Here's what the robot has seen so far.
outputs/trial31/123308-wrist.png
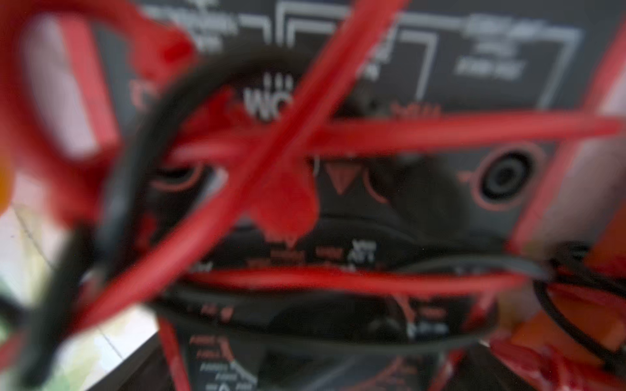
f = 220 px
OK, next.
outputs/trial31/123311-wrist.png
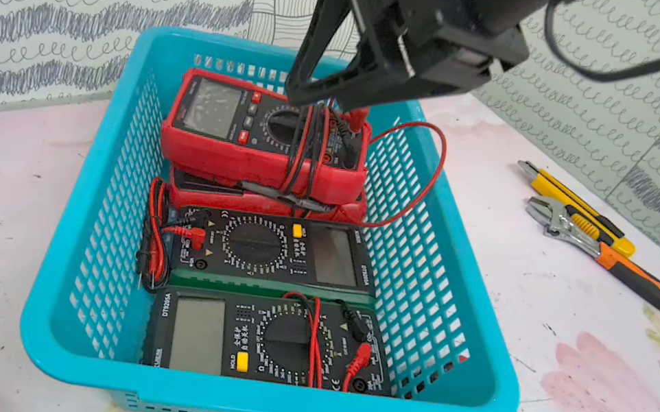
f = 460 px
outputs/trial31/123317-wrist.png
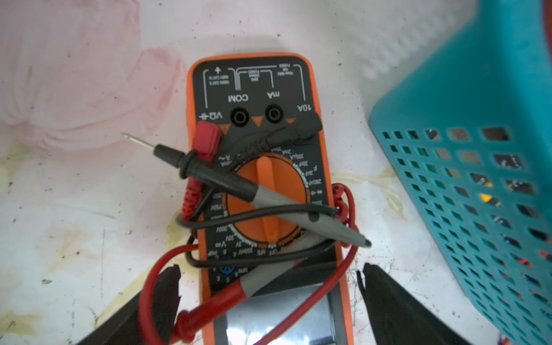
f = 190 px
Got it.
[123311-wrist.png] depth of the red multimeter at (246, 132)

It's about 39 cm away.

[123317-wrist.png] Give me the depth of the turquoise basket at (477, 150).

About 8 cm from the camera.

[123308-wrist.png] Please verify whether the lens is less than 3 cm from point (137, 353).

No

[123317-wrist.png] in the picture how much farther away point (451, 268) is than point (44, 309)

It's 5 cm farther away.

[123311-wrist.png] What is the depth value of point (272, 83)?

Somewhere near 48 cm.

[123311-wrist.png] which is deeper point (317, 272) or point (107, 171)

Point (317, 272), by depth.

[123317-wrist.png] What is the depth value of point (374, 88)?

Point (374, 88) sits about 15 cm away.

